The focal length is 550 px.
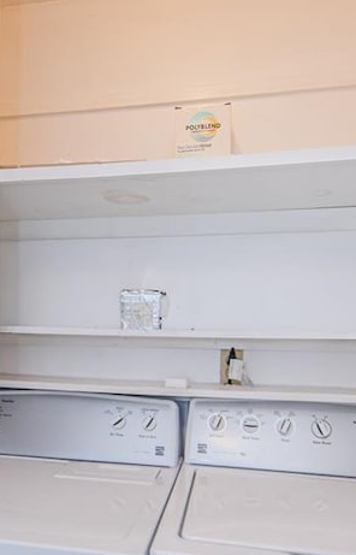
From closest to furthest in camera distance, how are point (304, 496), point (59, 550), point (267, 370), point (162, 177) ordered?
point (59, 550)
point (304, 496)
point (162, 177)
point (267, 370)

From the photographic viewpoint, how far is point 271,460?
5.54ft

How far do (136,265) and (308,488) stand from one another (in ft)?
3.42

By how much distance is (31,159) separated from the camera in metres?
2.31

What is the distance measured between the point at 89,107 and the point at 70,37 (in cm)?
29

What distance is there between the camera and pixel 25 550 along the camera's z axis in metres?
0.95

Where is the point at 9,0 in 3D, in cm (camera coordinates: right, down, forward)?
(-68, -106, 239)

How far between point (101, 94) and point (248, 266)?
886 millimetres

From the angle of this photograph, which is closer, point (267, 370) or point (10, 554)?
point (10, 554)

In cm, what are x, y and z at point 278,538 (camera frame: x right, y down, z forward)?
(20, 51, 102)

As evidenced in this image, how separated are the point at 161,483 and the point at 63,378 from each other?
2.34ft

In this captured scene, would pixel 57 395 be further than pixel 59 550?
Yes

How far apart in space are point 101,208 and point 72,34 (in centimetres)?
80

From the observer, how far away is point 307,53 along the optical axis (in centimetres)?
221

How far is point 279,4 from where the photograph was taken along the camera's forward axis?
2.25m

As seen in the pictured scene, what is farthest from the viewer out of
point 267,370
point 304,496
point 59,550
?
point 267,370

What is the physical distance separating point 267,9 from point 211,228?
2.62 feet

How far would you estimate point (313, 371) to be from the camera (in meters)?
1.99

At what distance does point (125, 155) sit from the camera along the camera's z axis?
2.25 meters

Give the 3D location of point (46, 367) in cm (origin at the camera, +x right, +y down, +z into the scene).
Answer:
(-52, 36, 212)

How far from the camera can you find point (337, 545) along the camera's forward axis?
100cm

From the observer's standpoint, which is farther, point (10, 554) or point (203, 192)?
point (203, 192)

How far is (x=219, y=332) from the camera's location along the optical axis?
1.78 meters
